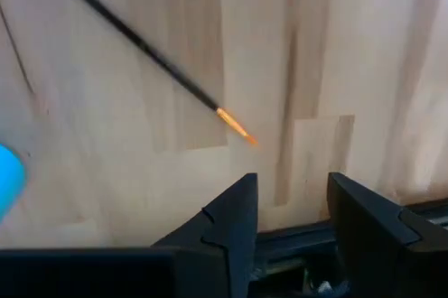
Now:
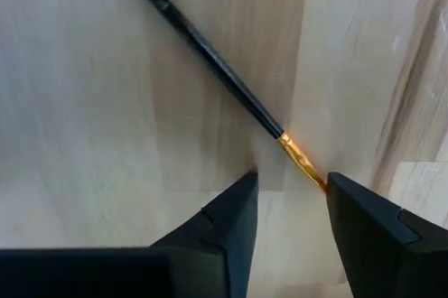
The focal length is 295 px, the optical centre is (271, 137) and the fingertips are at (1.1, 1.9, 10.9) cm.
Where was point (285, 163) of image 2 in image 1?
[226, 128]
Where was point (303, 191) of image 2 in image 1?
[239, 145]
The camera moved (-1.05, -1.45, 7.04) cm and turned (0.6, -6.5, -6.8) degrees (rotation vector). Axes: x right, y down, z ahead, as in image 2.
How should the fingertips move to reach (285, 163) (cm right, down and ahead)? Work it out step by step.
In image 1: (226, 128)
Lens distortion: small
Corrected for the turn = (226, 128) rotated by (-0.6, 6.5, 6.8) degrees = (261, 128)
Disparity in y = 128 - 163 = -35 px
Pixels from centre = 128 - 137 = -9 px
Depth = (focal length × move down - pixels from centre × move ahead) / disparity = (295 × (-1.45) - (-9) × 7.04) / (-35) = (-427.75 - (-63.36)) / (-35) = -364.39 / (-35) = 10.4 cm
Right of the camera = (x - centre x) × depth / focal length = (285 - 271) × 10.4 / 295 = 0.5 cm
Down from the camera = (y - centre y) × depth / focal length = (163 - 137) × 10.4 / 295 = 0.9 cm
Offset = (right, down, depth) - fingertips = (0.5, 0.9, 10.4) - (1.1, 1.9, 10.9) = (-0.6, -1.0, -0.5) cm
Would the fingertips close on that exact spot? maybe
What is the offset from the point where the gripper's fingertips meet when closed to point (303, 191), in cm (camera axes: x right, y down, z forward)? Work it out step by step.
In image 1: (239, 145)
Lens distortion: small
Corrected for the turn = (239, 145) rotated by (-0.6, 6.5, 6.8) degrees = (272, 146)
Disparity in y = 146 - 191 = -45 px
Pixels from centre = 146 - 137 = 9 px
Depth = (focal length × move down - pixels from centre × move ahead) / disparity = (295 × (-1.45) - 9 × 7.04) / (-45) = (-427.75 - 63.36) / (-45) = -491.11 / (-45) = 10.9 cm
Right of the camera = (x - centre x) × depth / focal length = (303 - 271) × 10.9 / 295 = 1.2 cm
Down from the camera = (y - centre y) × depth / focal length = (191 - 137) × 10.9 / 295 = 2.0 cm
Offset = (right, down, depth) - fingertips = (1.2, 2.0, 10.9) - (1.1, 1.9, 10.9) = (0.1, 0.1, 0.0) cm
Would the fingertips close on that exact spot? yes
